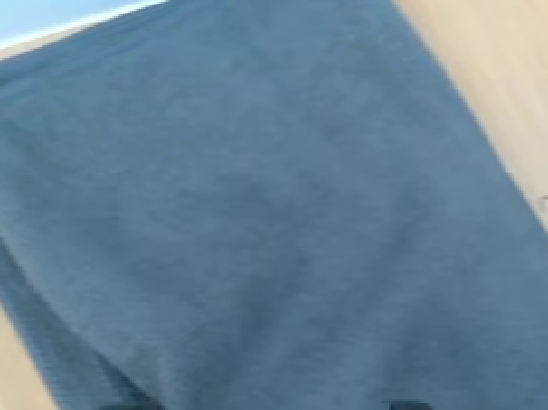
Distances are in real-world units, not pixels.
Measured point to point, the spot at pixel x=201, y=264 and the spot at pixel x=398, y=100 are 11.1 centimeters apart.
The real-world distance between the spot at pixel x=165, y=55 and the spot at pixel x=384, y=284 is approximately 13.0 centimeters.
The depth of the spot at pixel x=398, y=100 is 30.5 centimeters.
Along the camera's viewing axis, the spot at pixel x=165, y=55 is 29.9 centimeters out.
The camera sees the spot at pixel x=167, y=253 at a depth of 27.1 centimeters.
